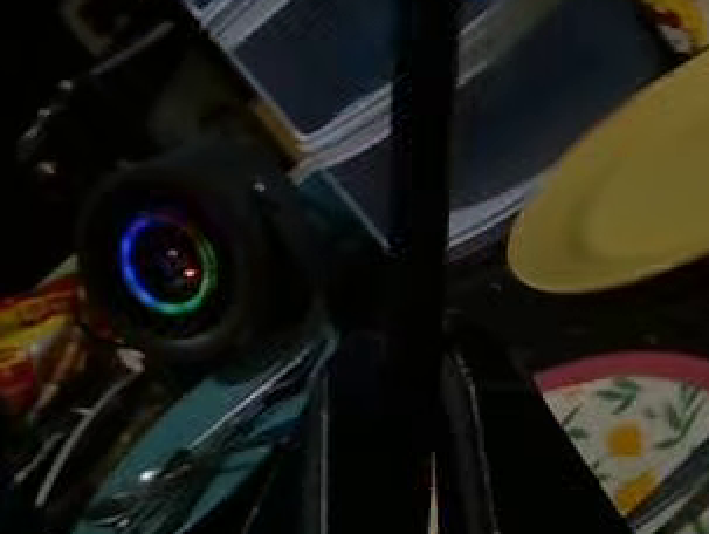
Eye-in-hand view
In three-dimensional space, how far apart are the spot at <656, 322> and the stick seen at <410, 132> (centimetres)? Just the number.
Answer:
35.8
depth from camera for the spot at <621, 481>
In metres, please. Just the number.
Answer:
0.319
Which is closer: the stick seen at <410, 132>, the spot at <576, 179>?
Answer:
stick seen at <410, 132>
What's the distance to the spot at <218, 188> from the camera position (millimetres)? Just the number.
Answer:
642
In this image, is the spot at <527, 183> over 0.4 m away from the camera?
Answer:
Yes.
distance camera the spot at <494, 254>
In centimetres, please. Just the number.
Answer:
59.6
